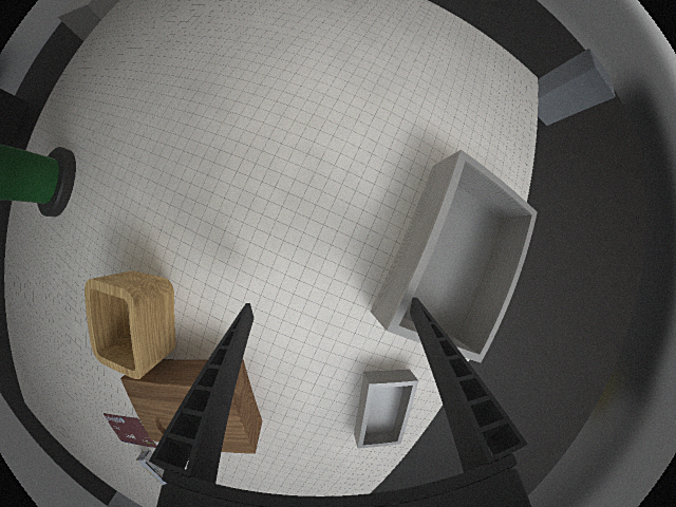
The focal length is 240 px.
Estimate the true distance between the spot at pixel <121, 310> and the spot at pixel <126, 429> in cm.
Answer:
20.7 cm
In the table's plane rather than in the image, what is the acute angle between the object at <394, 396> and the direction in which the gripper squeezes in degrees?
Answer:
83°
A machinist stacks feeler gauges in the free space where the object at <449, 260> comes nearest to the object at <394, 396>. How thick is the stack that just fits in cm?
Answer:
4.0 cm
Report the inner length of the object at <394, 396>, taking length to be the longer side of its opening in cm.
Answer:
7.6 cm
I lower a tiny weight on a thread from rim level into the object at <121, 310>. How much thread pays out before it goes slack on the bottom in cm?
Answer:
5.1 cm
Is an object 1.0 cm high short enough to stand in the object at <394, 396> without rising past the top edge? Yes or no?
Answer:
yes
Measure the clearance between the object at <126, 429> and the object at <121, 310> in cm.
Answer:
12.5 cm
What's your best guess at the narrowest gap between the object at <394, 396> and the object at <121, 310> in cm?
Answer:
18.3 cm
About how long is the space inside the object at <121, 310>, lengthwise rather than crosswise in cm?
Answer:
6.1 cm
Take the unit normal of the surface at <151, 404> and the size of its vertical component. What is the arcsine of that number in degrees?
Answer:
90°
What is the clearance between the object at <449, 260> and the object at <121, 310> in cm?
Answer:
17.9 cm
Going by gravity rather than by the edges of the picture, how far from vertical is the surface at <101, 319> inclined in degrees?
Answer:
0°
